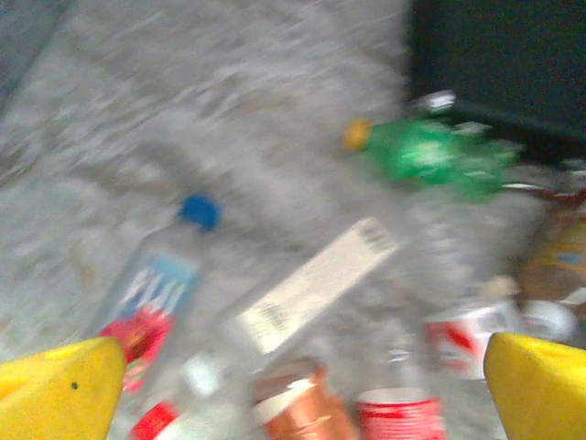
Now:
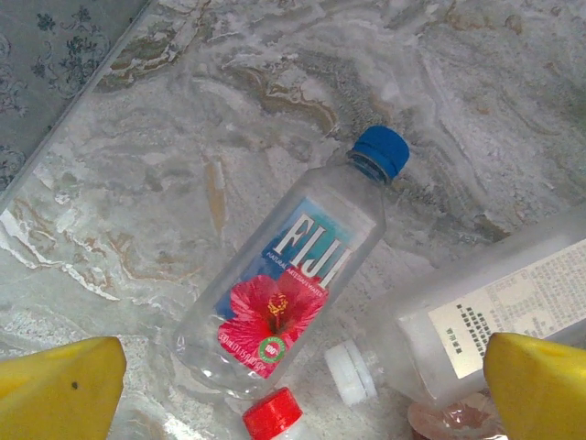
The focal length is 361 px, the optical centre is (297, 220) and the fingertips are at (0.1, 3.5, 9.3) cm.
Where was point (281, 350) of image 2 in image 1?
[143, 368]
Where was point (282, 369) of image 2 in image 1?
[151, 382]
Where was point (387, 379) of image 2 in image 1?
[230, 369]
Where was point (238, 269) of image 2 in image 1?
[102, 319]
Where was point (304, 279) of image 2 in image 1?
[153, 313]
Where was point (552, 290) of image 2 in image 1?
[318, 279]
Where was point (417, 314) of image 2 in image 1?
[239, 319]
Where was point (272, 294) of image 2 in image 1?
[130, 330]
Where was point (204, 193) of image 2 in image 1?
[73, 269]
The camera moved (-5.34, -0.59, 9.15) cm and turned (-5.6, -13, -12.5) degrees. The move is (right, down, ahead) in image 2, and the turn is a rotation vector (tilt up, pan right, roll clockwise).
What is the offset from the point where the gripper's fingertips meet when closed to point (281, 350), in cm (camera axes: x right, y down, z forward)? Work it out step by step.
Match in image 1: (143, 368)
Lens distortion: small
Without the rotation = (143, 368) rotated by (5.6, 13, 12.5) degrees = (214, 295)
Shift in x = 214 - 281 = -67 px
Pixels from centre = 214 - 297 = -83 px
Depth = (focal length * move right - pixels from centre * move ahead) / shift = (361 * (-5.34) - (-83) * 9.15) / (-67) = (-1927.74 - (-759.45)) / (-67) = -1168.29 / (-67) = 17.4 cm
Right of the camera = (x - centre x) * depth / focal length = (281 - 297) * 17.4 / 361 = -0.8 cm
Down from the camera = (y - centre y) * depth / focal length = (350 - 220) * 17.4 / 361 = 6.3 cm
From the fingertips = (right, down, depth) - fingertips = (-0.8, 6.3, 17.4) - (0.1, 3.5, 9.3) = (-0.9, 2.8, 8.1) cm
Would closing now pinch that exact spot? no
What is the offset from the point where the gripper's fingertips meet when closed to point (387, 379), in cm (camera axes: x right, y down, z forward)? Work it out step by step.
Match in image 1: (230, 369)
Lens distortion: small
Without the rotation = (230, 369) rotated by (5.6, 13, 12.5) degrees = (288, 318)
Shift in x = 288 - 387 = -99 px
Pixels from centre = 288 - 297 = -9 px
Depth = (focal length * move right - pixels from centre * move ahead) / shift = (361 * (-5.34) - (-9) * 9.15) / (-99) = (-1927.74 - (-82.35)) / (-99) = -1845.39 / (-99) = 18.6 cm
Right of the camera = (x - centre x) * depth / focal length = (387 - 297) * 18.6 / 361 = 4.6 cm
Down from the camera = (y - centre y) * depth / focal length = (379 - 220) * 18.6 / 361 = 8.2 cm
From the fingertips = (right, down, depth) - fingertips = (4.6, 8.2, 18.6) - (0.1, 3.5, 9.3) = (4.5, 4.7, 9.3) cm
Would closing now pinch that exact spot? no
